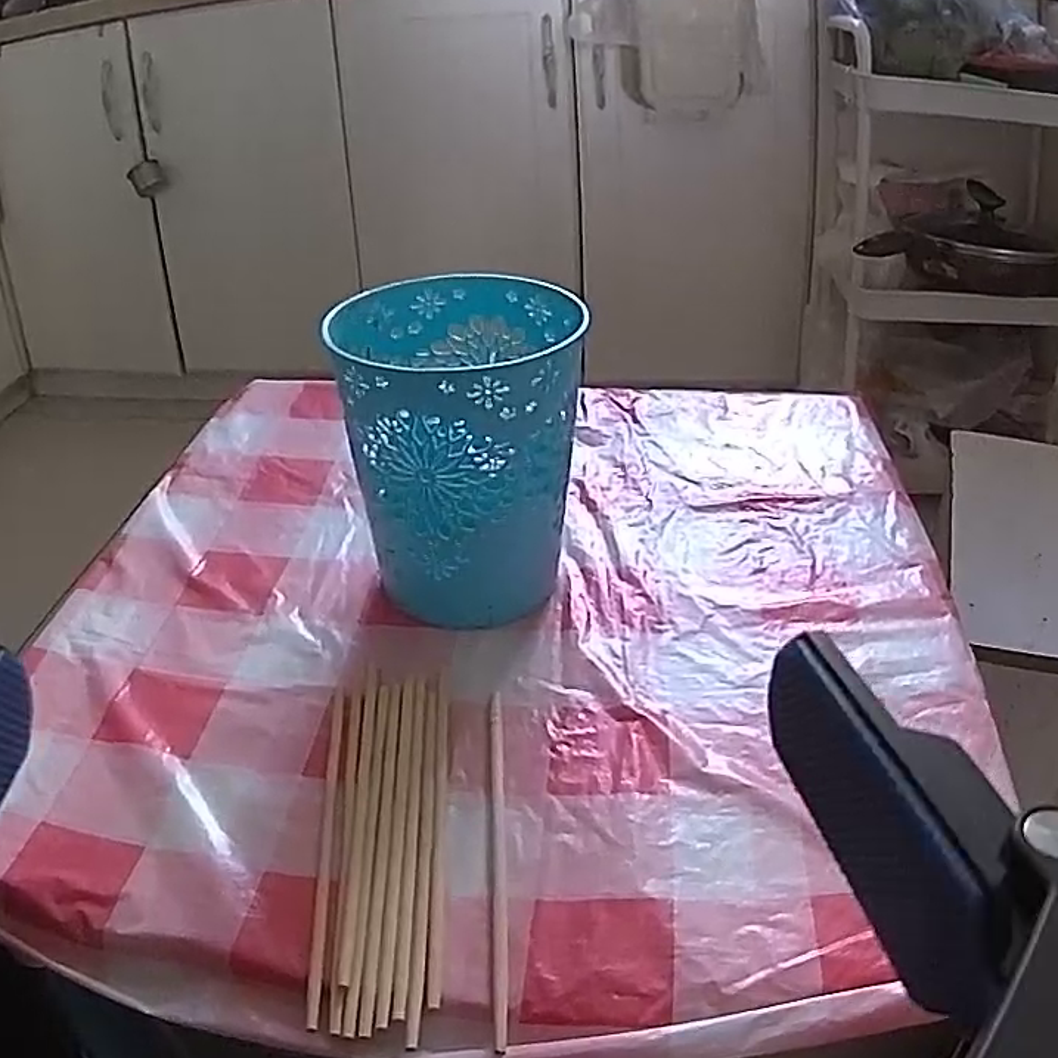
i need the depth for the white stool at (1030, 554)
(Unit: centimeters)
68.2 cm
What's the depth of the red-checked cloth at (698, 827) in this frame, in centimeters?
33.2 cm
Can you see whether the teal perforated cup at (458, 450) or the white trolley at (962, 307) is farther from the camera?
The white trolley
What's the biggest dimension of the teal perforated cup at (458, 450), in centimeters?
19.4 cm
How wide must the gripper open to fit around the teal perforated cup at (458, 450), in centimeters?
11.2 cm
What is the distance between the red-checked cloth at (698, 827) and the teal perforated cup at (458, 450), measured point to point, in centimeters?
20.0 cm
